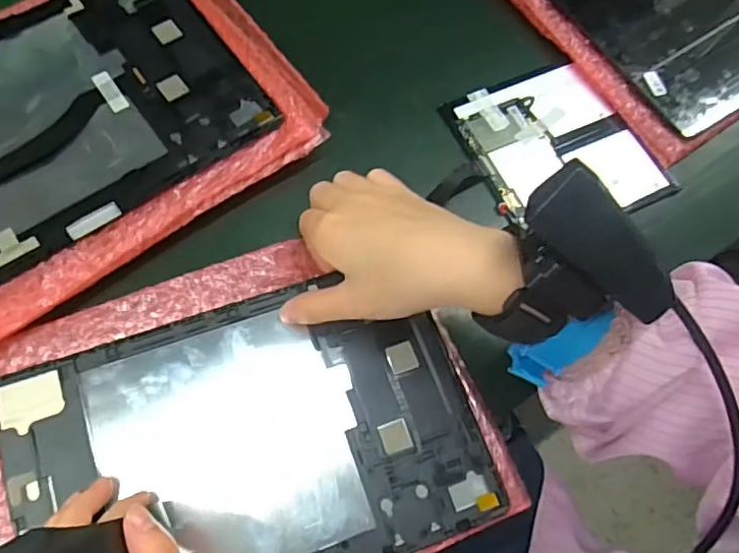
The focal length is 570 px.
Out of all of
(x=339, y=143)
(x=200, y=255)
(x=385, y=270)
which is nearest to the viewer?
(x=385, y=270)

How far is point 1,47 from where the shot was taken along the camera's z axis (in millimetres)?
363

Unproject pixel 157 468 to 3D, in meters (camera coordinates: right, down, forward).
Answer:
(-0.116, 0.105, 0.305)

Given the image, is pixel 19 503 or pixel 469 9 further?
pixel 469 9

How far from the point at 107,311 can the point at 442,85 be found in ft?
0.912

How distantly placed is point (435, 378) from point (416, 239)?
98 mm

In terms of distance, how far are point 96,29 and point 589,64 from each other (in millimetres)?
344

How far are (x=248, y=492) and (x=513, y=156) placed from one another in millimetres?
276

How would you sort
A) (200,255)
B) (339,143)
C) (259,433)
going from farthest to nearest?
(339,143) → (200,255) → (259,433)

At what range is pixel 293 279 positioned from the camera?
35.3 cm

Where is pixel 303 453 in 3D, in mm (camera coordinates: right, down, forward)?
(-38, 101, 319)

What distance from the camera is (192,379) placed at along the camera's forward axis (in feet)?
1.061

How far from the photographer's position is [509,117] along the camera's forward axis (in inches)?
16.28

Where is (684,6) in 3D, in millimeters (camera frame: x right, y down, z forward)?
(234, -201, 442)

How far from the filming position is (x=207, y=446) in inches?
12.41

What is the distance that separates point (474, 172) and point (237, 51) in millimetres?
179

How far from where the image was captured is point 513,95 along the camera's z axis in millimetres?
423

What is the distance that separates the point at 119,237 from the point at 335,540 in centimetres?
21.0

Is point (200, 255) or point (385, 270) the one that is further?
point (200, 255)

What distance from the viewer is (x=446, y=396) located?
1.098ft

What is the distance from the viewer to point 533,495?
521 mm

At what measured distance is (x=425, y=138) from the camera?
404 mm

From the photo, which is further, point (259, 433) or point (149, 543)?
point (259, 433)
